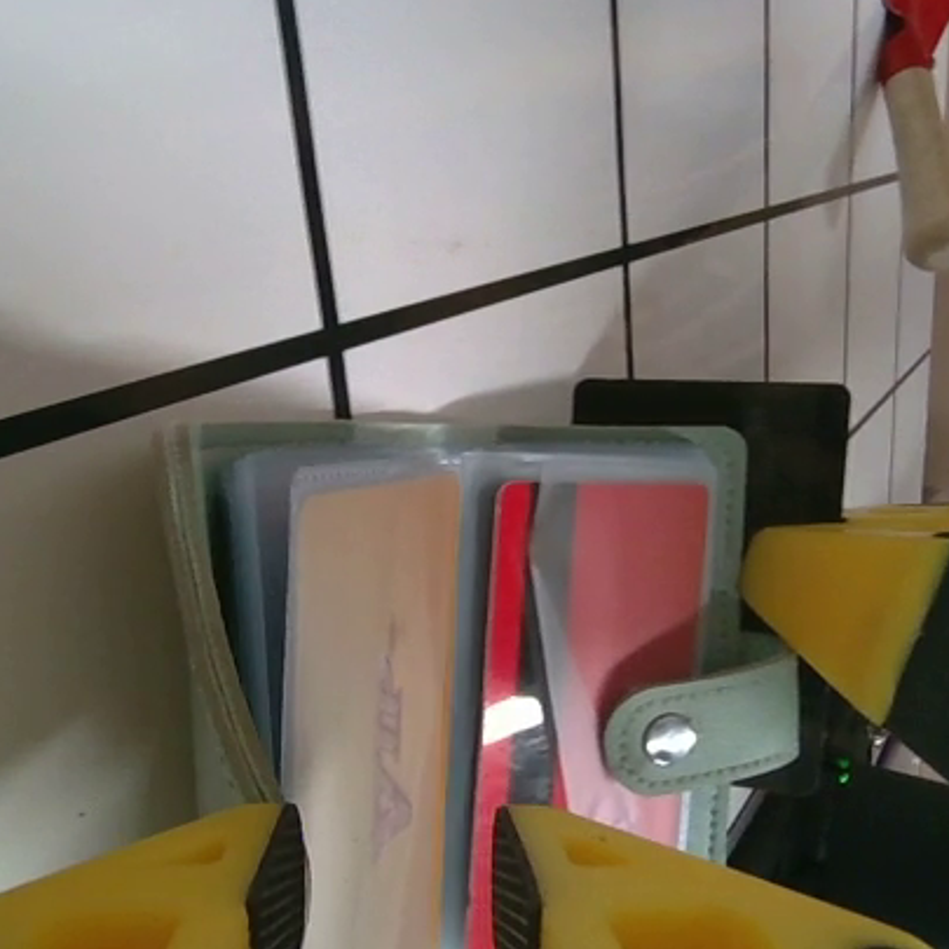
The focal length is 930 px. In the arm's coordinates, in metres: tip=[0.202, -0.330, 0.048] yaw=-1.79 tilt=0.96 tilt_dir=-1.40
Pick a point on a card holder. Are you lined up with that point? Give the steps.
Card holder: pixel (202, 645)
Spot straight below the gripper: (238, 786)
Error right in the image ≈ 0.001 m
Error up in the image ≈ 0.015 m
Image right, in the arm's axes = (cos(yaw), sin(yaw)) = (cos(-1.79), sin(-1.79)) = (-0.217, -0.976)
Image up, in the arm's axes = (-sin(yaw), cos(yaw)) = (0.976, -0.217)
Move = error right · image right + error up · image up = 0.001 · (-0.217, -0.976) + 0.015 · (0.976, -0.217) = (0.014, -0.004) m
Target = tip + move = (0.202, -0.330) + (0.014, -0.004) = (0.216, -0.334) m
Distance to move = √(0.014² + (-0.004)²) = 0.015 m
Lined up (within 0.02 m)? 0.015 < 0.02, so yes
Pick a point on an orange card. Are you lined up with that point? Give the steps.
Orange card: pixel (371, 645)
Spot straight below the gripper: (238, 786)
Error right in the image ≈ 0.021 m
Error up in the image ≈ 0.012 m
Image right, in the arm's axes = (cos(yaw), sin(yaw)) = (cos(-1.79), sin(-1.79)) = (-0.217, -0.976)
Image up, in the arm's axes = (-sin(yaw), cos(yaw)) = (0.976, -0.217)
Move = error right · image right + error up · image up = 0.021 · (-0.217, -0.976) + 0.012 · (0.976, -0.217) = (0.007, -0.023) m
Target = tip + move = (0.202, -0.330) + (0.007, -0.023) = (0.209, -0.353) m
Distance to move = √(0.007² + (-0.023)²) = 0.024 m
Lined up (within 0.02 m)? 0.024 ≥ 0.02, so no
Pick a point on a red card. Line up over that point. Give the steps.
Red card: pixel (636, 598)
Spot straight below the gripper: (238, 786)
Error right in the image ≈ 0.089 m
Error up in the image ≈ 0.006 m
Image right, in the arm's axes = (cos(yaw), sin(yaw)) = (cos(-1.79), sin(-1.79)) = (-0.217, -0.976)
Image up, in the arm's axes = (-sin(yaw), cos(yaw)) = (0.976, -0.217)
Move = error right · image right + error up · image up = 0.089 · (-0.217, -0.976) + 0.006 · (0.976, -0.217) = (-0.013, -0.088) m
Target = tip + move = (0.202, -0.330) + (-0.013, -0.088) = (0.189, -0.418) m
Distance to move = √((-0.013)² + (-0.088)²) = 0.089 m
Lined up to begin with (within 0.02 m)? 0.089 ≥ 0.02, so no
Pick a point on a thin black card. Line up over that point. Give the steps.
Thin black card: pixel (711, 404)
Spot straight below the gripper: (238, 786)
Error right in the image ≈ 0.117 m
Error up in the image ≈ 0.041 m
Image right, in the arm's axes = (cos(yaw), sin(yaw)) = (cos(-1.79), sin(-1.79)) = (-0.217, -0.976)
Image up, in the arm's axes = (-sin(yaw), cos(yaw)) = (0.976, -0.217)
Move = error right · image right + error up · image up = 0.117 · (-0.217, -0.976) + 0.041 · (0.976, -0.217) = (0.015, -0.123) m
Target = tip + move = (0.202, -0.330) + (0.015, -0.123) = (0.217, -0.453) m
Distance to move = √(0.015² + (-0.123)²) = 0.124 m
Lined up to begin with (within 0.02 m)? 0.124 ≥ 0.02, so no
